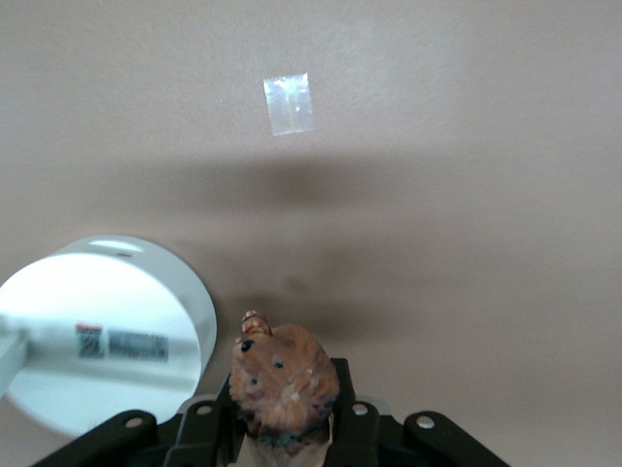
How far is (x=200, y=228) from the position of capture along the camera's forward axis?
224 mm

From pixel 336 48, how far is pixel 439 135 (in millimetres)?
74

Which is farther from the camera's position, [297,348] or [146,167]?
[146,167]

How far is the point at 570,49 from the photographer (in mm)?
201

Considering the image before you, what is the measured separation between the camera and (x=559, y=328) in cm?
24.9

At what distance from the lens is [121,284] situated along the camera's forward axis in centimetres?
19.5

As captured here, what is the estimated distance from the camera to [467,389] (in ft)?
0.86

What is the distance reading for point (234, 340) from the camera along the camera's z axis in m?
0.24

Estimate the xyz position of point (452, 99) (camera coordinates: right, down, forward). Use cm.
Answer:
(7.6, -7.6, 20.7)

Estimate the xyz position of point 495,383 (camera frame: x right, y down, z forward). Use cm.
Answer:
(12.6, 10.2, 26.0)

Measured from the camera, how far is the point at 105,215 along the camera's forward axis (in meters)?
0.22

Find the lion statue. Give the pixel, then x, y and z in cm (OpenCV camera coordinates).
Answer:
(285, 376), at (-0.9, 4.2, 11.6)

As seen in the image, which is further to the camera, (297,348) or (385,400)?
(385,400)

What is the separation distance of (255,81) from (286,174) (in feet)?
0.17

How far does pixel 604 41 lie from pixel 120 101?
26.3cm

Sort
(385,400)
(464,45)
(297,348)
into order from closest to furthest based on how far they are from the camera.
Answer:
(297,348) < (464,45) < (385,400)

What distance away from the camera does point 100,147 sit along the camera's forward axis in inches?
8.25

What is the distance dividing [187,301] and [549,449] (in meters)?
0.28
